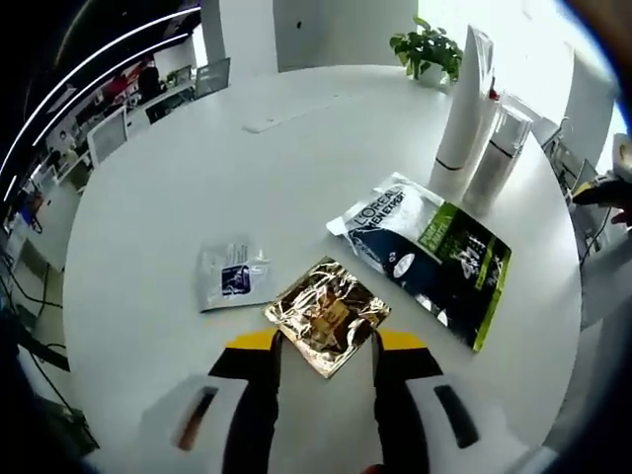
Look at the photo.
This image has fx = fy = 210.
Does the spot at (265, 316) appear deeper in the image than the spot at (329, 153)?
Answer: No
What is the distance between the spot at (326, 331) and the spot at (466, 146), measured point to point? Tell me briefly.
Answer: Somewhere around 204 mm.
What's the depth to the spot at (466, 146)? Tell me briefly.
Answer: Maybe 151 mm.
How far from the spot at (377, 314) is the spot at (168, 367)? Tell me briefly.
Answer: About 160 mm, straight-line.
